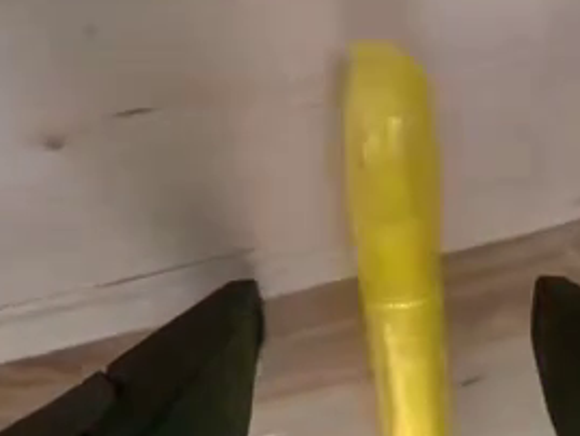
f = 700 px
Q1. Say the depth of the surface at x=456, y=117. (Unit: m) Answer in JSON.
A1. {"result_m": 0.110}

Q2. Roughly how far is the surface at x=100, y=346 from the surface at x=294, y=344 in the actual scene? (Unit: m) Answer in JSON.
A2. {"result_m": 0.029}

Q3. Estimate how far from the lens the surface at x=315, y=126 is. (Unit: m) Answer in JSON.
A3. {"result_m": 0.106}

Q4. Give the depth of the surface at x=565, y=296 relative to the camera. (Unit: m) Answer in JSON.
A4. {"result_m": 0.095}

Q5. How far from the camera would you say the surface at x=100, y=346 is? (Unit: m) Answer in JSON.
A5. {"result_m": 0.107}

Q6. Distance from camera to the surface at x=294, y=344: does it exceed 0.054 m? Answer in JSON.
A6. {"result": true}

